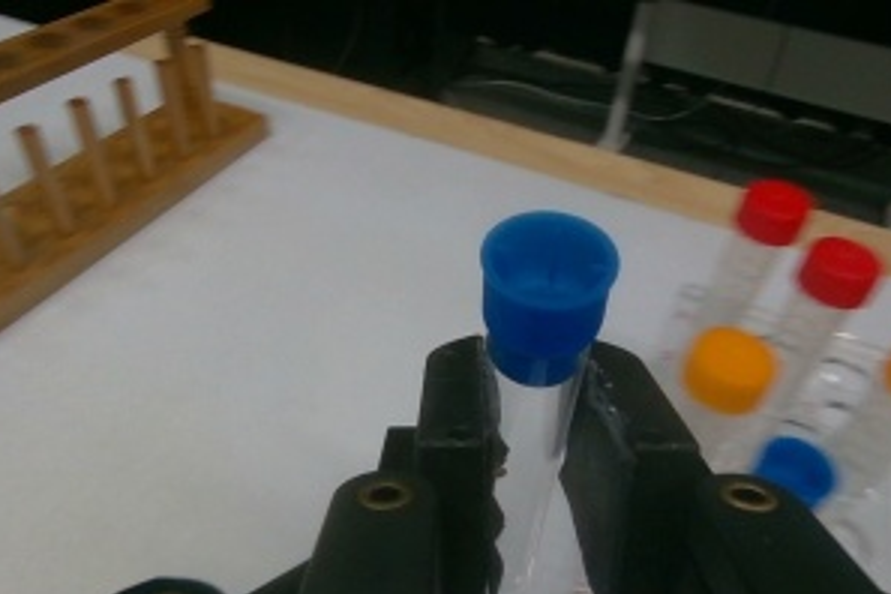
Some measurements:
the blue cap @ [550, 259]_width:
1.3 cm
the blue cap @ [550, 259] z-depth:
7.0 cm
